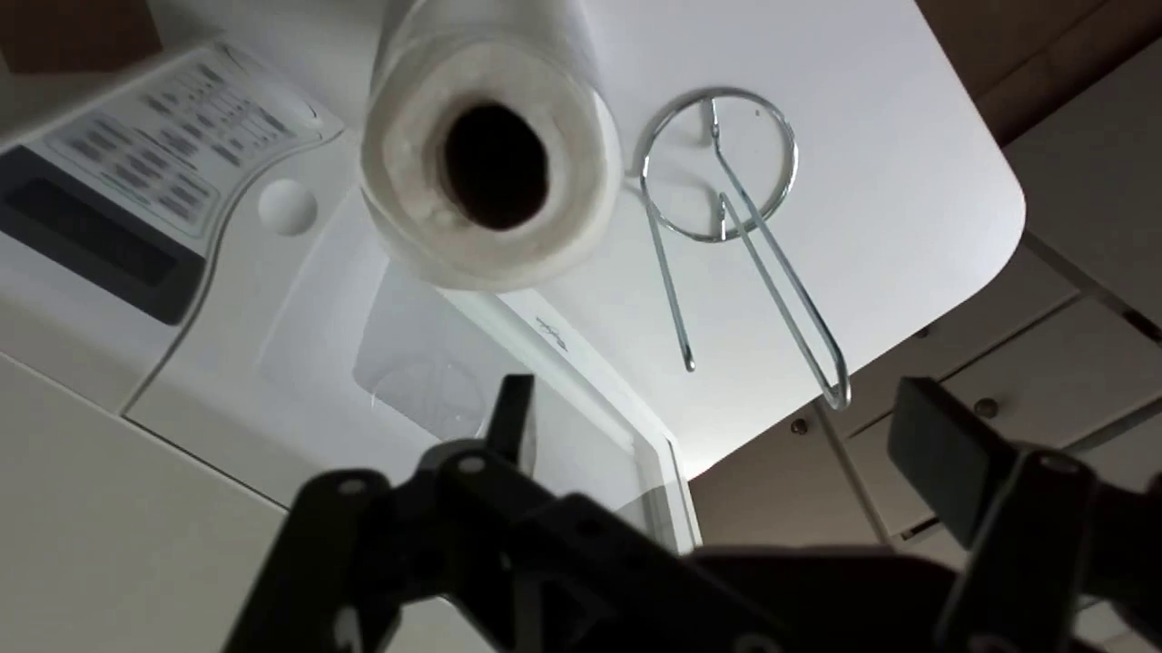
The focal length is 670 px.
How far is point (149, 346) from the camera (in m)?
0.250
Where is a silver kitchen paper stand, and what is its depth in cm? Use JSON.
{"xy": [704, 101], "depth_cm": 50.3}
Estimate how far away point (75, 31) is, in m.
0.457
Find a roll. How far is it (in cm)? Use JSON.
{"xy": [490, 152], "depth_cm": 24.4}
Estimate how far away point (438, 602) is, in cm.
33.3
